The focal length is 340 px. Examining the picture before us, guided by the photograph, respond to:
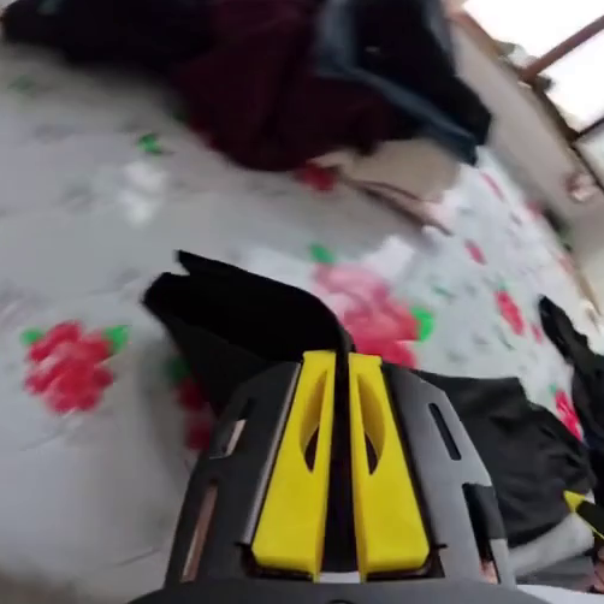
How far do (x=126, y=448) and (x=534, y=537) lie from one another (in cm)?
75.1

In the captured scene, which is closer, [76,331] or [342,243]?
[76,331]

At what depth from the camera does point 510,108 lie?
68.38 inches

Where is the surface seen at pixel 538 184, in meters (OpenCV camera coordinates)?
(1.708, -0.947, 2.072)

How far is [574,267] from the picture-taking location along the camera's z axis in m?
1.99

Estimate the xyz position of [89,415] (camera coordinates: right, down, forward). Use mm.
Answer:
(-207, 99, 280)

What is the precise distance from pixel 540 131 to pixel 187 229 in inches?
95.20

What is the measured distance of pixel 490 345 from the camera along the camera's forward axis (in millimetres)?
726

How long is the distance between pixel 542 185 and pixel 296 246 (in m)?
2.49

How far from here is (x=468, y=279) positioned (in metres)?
0.81

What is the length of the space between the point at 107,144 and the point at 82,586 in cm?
53.9

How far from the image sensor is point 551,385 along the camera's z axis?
0.87 m

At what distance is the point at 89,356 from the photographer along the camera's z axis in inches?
12.15

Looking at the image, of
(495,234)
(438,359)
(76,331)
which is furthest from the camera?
(495,234)

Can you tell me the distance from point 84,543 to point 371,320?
0.48 m

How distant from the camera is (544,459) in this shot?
0.61 meters

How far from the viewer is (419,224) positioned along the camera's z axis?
792 mm

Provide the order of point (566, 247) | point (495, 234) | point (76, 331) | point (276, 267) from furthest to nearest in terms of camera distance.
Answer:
point (566, 247) > point (495, 234) > point (276, 267) > point (76, 331)

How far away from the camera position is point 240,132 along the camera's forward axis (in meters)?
0.53

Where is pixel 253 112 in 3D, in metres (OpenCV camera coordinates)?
(-0.088, -0.318, 0.529)

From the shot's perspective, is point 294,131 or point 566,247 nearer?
point 294,131

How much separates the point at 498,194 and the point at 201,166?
4.906 ft
